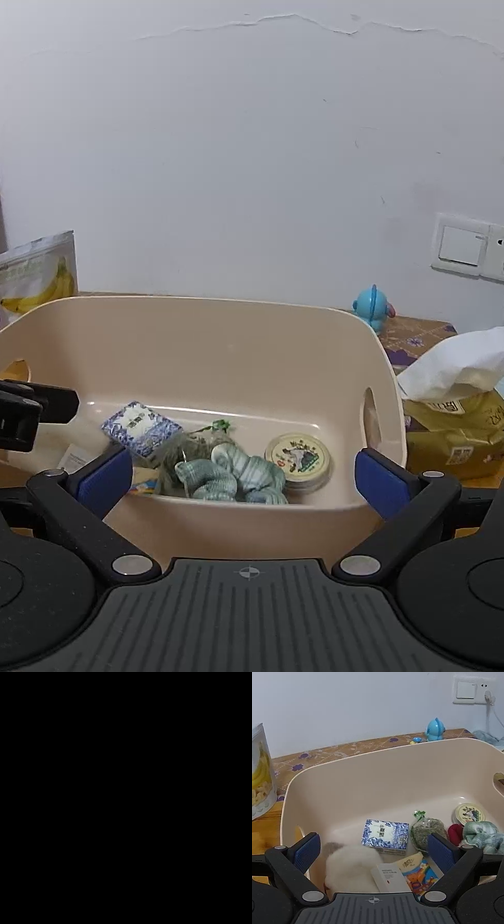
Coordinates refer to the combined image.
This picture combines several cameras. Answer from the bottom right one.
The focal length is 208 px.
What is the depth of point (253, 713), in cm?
44.9
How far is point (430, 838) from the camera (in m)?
0.138
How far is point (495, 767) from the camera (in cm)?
28.0
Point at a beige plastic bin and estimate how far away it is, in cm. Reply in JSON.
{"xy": [375, 771], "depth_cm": 29.0}
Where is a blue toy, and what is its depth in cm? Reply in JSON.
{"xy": [435, 730], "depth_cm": 50.6}
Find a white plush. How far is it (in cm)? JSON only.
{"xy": [352, 867], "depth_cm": 21.6}
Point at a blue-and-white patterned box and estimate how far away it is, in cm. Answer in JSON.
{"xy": [385, 833], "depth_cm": 28.4}
